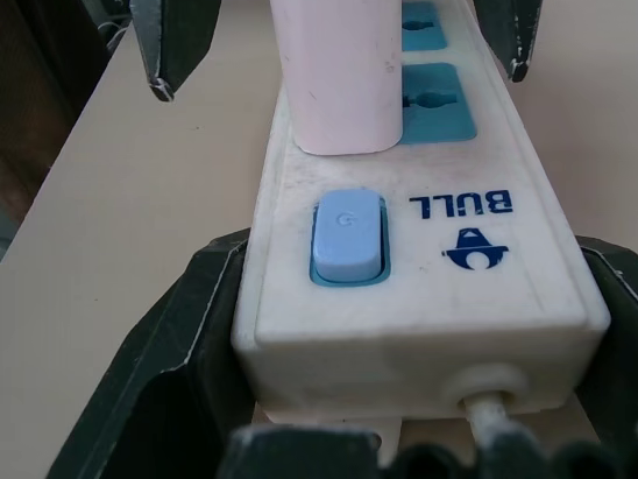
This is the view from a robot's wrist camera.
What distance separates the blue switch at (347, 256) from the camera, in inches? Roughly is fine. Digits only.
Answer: 3
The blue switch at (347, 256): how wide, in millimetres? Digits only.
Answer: 11
